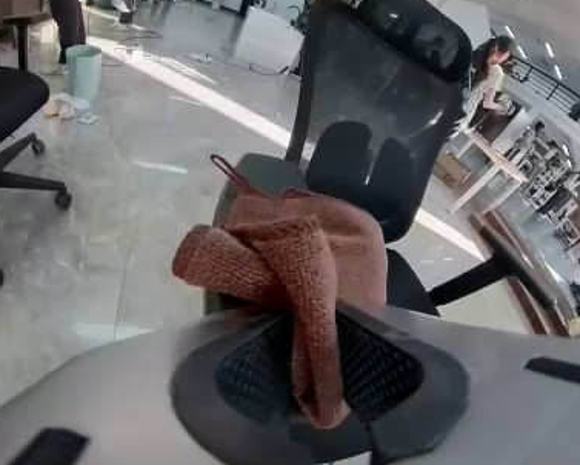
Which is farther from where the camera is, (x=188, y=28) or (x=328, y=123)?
(x=188, y=28)

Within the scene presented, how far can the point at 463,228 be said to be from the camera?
2.070 meters

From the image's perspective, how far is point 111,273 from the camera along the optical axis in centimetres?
74.8

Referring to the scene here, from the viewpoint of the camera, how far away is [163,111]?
1.310 m

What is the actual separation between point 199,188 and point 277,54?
2620 mm

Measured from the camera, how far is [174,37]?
82.24 inches

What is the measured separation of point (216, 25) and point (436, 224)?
4.661 metres

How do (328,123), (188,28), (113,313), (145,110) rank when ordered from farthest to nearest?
(188,28)
(145,110)
(113,313)
(328,123)

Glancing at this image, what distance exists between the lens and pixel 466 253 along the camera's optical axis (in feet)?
5.931

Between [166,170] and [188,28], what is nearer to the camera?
[166,170]

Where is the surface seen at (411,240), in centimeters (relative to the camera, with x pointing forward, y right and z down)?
(159.7, 89.1, 8.7)

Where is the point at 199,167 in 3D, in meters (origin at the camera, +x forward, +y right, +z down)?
(1.186, -0.496, -0.339)

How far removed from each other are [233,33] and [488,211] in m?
4.871

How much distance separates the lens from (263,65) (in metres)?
2.602

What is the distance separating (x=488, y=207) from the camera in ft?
7.517

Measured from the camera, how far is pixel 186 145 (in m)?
1.237

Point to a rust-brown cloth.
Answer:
[280, 254]
